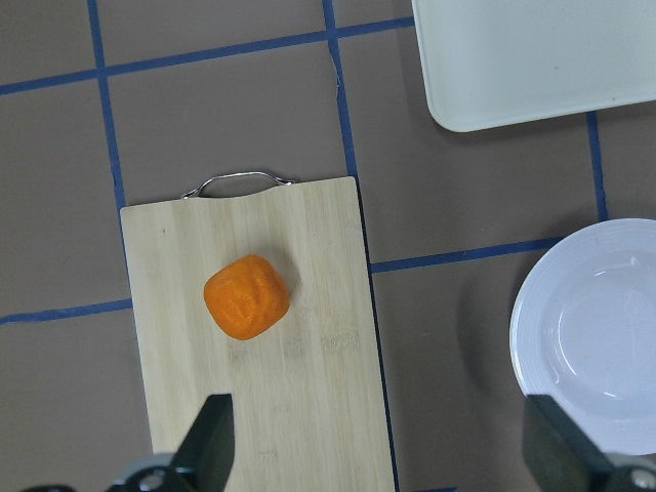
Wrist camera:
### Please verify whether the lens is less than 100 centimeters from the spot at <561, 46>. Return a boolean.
true

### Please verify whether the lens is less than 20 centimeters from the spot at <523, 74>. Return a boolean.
false

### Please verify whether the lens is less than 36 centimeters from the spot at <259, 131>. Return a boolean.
false

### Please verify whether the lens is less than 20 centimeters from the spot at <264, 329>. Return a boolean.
false

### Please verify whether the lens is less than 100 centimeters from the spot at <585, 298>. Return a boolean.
true

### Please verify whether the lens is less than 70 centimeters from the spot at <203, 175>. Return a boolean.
true

